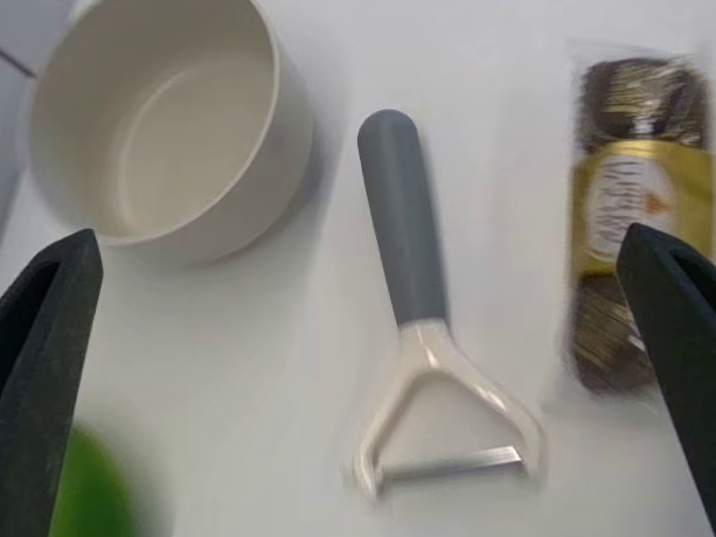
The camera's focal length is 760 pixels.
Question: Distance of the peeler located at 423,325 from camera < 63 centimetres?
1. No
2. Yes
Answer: 2

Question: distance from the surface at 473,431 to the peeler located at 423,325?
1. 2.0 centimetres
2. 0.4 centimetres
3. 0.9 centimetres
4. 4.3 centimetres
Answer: 4

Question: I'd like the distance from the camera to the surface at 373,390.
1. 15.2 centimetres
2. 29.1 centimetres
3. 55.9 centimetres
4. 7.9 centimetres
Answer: 2

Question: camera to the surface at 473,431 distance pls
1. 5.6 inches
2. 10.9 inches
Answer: 2

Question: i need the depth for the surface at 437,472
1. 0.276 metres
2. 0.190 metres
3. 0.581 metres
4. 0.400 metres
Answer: 1

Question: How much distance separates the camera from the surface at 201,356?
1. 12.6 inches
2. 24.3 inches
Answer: 1

